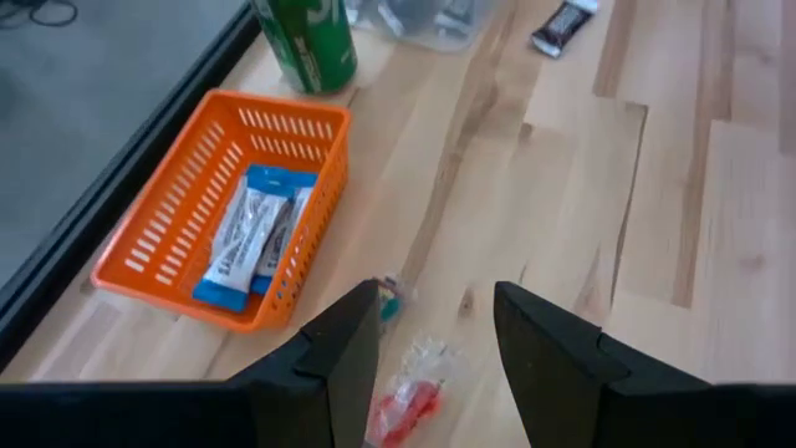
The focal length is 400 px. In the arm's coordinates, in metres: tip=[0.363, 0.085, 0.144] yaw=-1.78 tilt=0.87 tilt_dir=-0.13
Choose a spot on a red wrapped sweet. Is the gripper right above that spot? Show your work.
Red wrapped sweet: at (408, 401)
Going straight down, the gripper lands at: (445, 383)
Error right in the image: about -0.020 m
Error up in the image: about -0.009 m
Image right, in the arm's axes = (cos(yaw), sin(yaw)) = (cos(-1.78), sin(-1.78)) = (-0.208, -0.978)
Image up, in the arm's axes = (-sin(yaw), cos(yaw)) = (0.978, -0.208)
Move = error right * image right + error up * image up = -0.020 * (-0.208, -0.978) + (-0.009) * (0.978, -0.208) = (-0.005, 0.021) m
New position = tip + move = (0.363, 0.085) + (-0.005, 0.021) = (0.358, 0.106) m
Length of the move = sqrt((-0.005)^2 + 0.021^2) = 0.022 m
Lined up (within 0.02 m)? 0.022 >= 0.02, so no
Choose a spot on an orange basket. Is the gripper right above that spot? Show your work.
Orange basket: at (174, 213)
Going straight down, the gripper lands at: (445, 383)
Error right in the image: about -0.176 m
Error up in the image: about 0.106 m
Image right, in the arm's axes = (cos(yaw), sin(yaw)) = (cos(-1.78), sin(-1.78)) = (-0.208, -0.978)
Image up, in the arm's axes = (-sin(yaw), cos(yaw)) = (0.978, -0.208)
Move = error right * image right + error up * image up = -0.176 * (-0.208, -0.978) + 0.106 * (0.978, -0.208) = (0.140, 0.150) m
New position = tip + move = (0.363, 0.085) + (0.140, 0.150) = (0.503, 0.235) m
Length of the move = sqrt(0.140^2 + 0.150^2) = 0.205 m
Lined up (within 0.02 m)? 0.205 >= 0.02, so no
